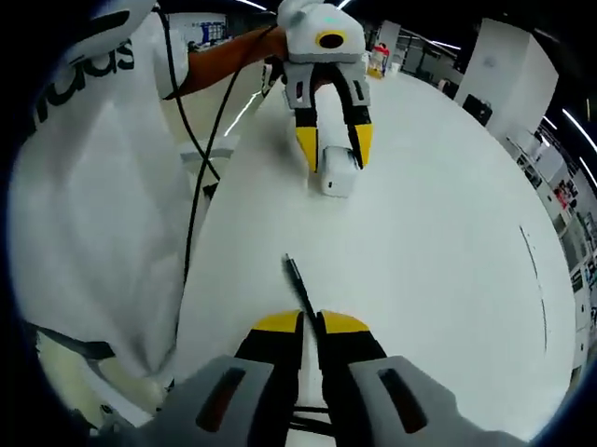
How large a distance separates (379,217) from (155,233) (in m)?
0.251

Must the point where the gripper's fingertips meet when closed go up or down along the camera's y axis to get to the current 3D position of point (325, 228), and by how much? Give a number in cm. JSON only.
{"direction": "up", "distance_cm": 5.4}

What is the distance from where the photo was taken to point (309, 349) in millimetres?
126

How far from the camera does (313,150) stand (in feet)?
0.700

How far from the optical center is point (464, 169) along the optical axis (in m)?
0.312

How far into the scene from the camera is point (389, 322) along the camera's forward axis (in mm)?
142

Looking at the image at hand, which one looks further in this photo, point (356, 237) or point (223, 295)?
point (356, 237)

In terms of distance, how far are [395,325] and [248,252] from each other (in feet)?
0.465

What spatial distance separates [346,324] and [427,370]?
0.393 feet

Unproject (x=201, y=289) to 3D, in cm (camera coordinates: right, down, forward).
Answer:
(-8.9, 5.2, 14.0)

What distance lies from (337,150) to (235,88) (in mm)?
3030

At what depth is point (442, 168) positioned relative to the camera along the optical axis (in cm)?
29.3

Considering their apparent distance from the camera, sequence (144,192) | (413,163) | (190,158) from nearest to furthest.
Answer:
(144,192) → (413,163) → (190,158)

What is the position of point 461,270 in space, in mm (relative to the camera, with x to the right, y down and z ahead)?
(178, 51, 177)

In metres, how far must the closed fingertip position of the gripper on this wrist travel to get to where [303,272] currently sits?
0.041

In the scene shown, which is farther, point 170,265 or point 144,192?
point 170,265

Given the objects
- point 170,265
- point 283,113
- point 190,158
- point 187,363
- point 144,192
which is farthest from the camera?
point 190,158

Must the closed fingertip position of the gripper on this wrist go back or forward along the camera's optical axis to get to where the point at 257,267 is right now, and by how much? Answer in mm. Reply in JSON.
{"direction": "forward", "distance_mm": 30}

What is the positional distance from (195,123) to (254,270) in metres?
2.043

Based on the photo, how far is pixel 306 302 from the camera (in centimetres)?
14.0

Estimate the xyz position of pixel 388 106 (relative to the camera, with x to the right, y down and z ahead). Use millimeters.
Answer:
(220, -337, 443)

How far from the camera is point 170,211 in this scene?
0.678ft

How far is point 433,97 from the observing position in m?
0.784

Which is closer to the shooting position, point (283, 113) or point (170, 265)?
point (170, 265)

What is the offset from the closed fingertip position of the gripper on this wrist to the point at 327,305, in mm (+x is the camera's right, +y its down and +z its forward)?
(3, 7, 19)

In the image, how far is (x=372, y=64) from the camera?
630 mm

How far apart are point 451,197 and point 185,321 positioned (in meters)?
0.367
